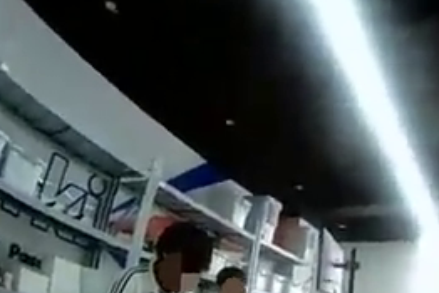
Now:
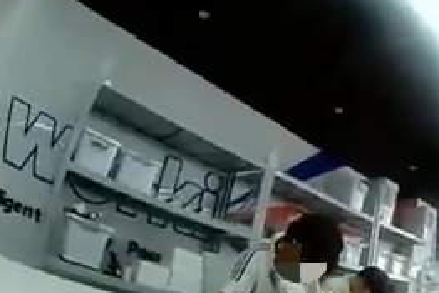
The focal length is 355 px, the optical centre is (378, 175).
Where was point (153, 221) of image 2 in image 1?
[35, 224]
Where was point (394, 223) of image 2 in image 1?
[275, 242]
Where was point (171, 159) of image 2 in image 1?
[58, 158]
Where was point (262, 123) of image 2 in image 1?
[151, 126]
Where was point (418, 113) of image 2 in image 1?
[308, 132]
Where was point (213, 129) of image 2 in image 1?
[102, 129]
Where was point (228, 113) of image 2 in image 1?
[119, 112]
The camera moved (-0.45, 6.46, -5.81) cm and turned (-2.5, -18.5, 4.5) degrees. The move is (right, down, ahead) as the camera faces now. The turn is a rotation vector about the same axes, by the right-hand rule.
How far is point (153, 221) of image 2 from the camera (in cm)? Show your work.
Same point in image 1: (35, 224)
Lens distortion: too large to triangulate
Depth: about 235.0 cm
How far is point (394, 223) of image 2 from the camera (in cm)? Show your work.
Same point in image 1: (275, 242)
Lens distortion: too large to triangulate
Depth: about 491.7 cm
